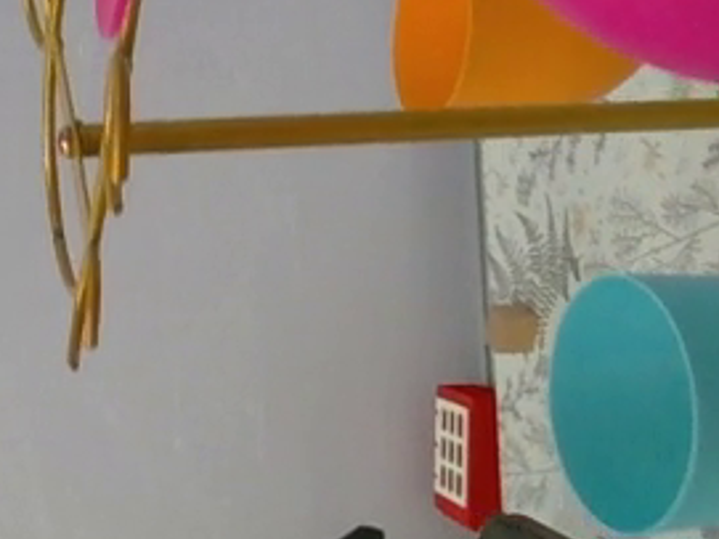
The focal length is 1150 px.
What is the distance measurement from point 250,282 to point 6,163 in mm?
206

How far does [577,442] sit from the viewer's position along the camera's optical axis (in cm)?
40.8

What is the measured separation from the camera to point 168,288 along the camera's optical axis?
34.17 inches

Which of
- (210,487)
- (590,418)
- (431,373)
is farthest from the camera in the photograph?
(431,373)

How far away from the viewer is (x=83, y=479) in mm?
828

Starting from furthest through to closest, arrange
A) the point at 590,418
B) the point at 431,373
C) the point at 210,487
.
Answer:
the point at 431,373 > the point at 210,487 > the point at 590,418

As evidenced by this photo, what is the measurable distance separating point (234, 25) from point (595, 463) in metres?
0.600

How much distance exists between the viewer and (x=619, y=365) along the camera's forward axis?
41.5 cm

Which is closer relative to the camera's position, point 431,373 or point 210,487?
point 210,487

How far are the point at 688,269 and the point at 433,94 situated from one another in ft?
0.596

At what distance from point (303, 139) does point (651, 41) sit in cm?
15.1

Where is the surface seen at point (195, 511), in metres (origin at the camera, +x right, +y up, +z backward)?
(-0.125, -0.183, -0.852)

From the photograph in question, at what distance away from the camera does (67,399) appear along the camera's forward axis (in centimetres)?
83.2

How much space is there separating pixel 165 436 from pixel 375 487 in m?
0.171

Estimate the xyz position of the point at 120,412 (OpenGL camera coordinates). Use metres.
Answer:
(-0.180, -0.107, -0.844)

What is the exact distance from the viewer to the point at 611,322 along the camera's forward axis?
40.7 centimetres

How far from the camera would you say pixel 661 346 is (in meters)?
0.415

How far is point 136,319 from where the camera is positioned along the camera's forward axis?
0.857 m

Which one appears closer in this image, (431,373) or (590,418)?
(590,418)

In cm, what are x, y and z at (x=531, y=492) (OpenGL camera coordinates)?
(11.2, -15.0, -78.5)

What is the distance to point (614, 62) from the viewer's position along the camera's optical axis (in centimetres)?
52.3

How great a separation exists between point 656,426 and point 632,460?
1.6cm
